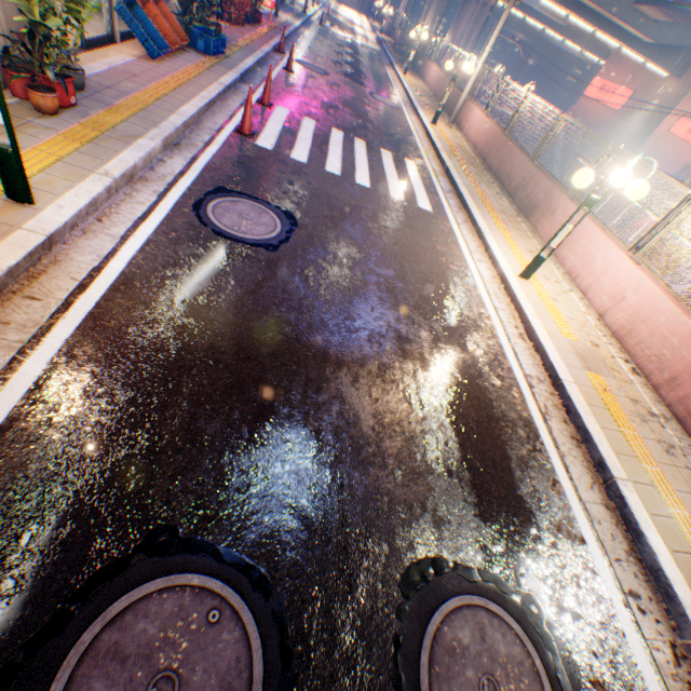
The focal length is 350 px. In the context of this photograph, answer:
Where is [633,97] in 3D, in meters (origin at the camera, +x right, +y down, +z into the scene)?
(24.44, -21.04, 29.34)

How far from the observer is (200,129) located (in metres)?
6.50

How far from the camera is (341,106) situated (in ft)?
38.0

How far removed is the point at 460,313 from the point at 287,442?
362 centimetres

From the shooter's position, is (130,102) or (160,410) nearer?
(160,410)

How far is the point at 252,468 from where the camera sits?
275cm

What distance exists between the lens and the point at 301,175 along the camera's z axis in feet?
22.2

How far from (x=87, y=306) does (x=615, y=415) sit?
20.9 feet

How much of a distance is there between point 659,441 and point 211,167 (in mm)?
7772

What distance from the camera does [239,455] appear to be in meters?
2.78

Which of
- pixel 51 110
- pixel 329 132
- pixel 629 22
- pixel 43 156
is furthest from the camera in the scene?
pixel 629 22

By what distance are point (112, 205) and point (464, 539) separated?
5262mm

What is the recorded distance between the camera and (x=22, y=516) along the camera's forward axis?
6.82ft

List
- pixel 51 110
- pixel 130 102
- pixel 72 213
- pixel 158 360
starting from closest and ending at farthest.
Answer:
pixel 158 360 → pixel 72 213 → pixel 51 110 → pixel 130 102

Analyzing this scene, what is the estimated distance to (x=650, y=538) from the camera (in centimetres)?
345

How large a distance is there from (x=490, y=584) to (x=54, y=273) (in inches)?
187

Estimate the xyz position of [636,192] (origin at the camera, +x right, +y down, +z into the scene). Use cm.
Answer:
(435, -229, 517)

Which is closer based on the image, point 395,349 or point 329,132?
point 395,349

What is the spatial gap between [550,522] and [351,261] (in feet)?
13.3

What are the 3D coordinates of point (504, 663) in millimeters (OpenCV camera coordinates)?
(1137, 2270, 2467)

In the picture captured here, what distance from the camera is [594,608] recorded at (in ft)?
9.78

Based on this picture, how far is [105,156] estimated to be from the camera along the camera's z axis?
4.49 m

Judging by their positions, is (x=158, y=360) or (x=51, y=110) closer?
(x=158, y=360)
